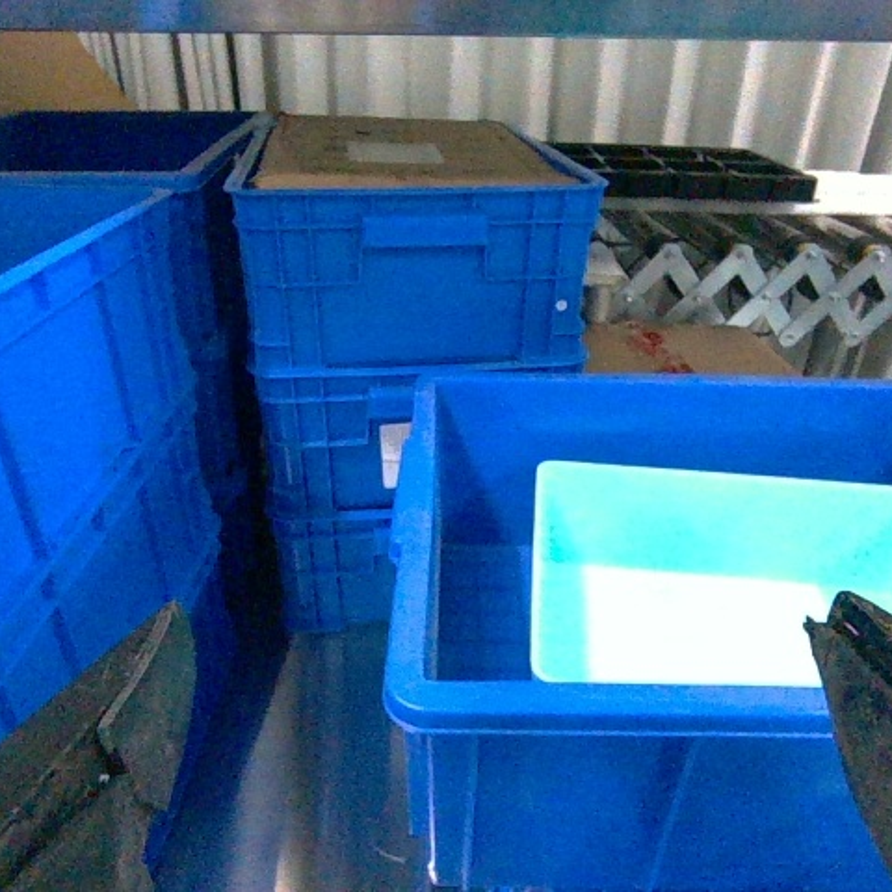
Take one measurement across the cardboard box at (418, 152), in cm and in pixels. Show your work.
Physical size ≈ 28.3 cm
Edge pixels: (264, 152), (536, 152)
Apparent size = 536 − 264 = 272 px
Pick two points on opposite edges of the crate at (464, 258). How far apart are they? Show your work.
Physical size ≈ 30.0 cm
Edge pixels: (243, 256), (587, 260)
Apparent size = √((587 − 243)² + (260 − 256)²) = 344 px
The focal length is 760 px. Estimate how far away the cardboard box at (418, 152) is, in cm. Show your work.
Distance from the camera = focal length × physical size / apparent size = 760 × 28.3 / 272 = 79.1 cm
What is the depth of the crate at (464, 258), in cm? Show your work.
Distance from the camera = focal length × physical size / apparent size = 760 × 30.0 / 344 = 66.3 cm
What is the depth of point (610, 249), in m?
1.155
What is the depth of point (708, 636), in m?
0.592
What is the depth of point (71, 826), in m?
0.071
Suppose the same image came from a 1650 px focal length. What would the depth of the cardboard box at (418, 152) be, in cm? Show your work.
Distance from the camera = focal length × physical size / apparent size = 1650 × 28.3 / 272 = 171.7 cm
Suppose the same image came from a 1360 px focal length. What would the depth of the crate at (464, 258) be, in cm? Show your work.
Distance from the camera = focal length × physical size / apparent size = 1360 × 30.0 / 344 = 118.6 cm
